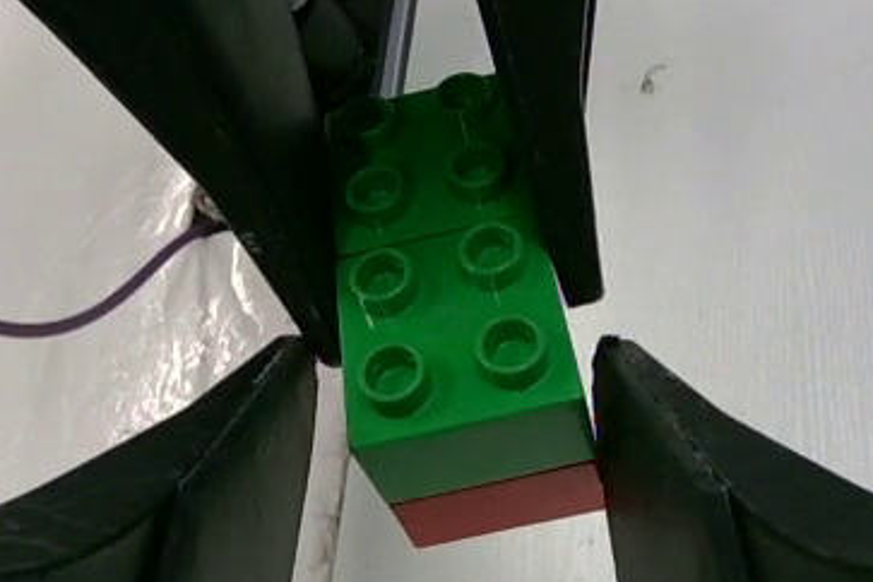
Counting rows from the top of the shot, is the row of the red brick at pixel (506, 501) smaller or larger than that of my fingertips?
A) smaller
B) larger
B)
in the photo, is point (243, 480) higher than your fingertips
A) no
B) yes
A)
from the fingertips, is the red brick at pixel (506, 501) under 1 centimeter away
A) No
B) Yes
A)
